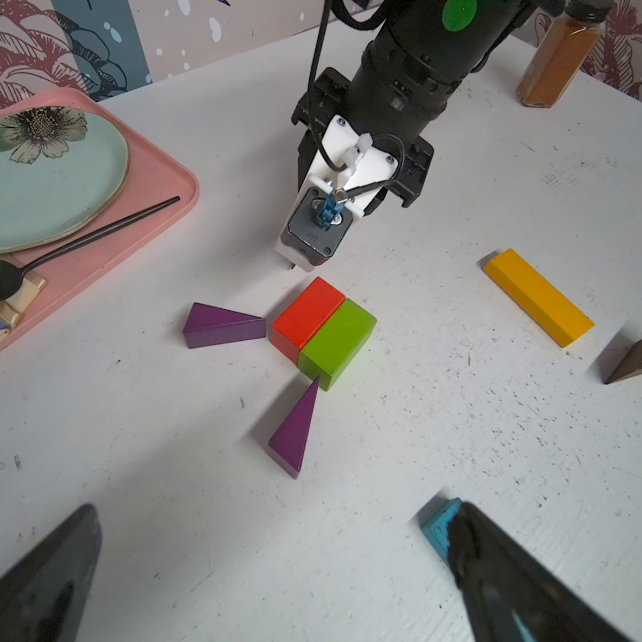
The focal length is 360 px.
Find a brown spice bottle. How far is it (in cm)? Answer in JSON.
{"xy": [573, 32], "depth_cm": 41.3}
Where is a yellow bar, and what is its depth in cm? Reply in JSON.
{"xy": [538, 297], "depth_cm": 31.3}
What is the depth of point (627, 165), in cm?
43.0
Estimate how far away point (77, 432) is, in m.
0.261
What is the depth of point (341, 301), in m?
0.288
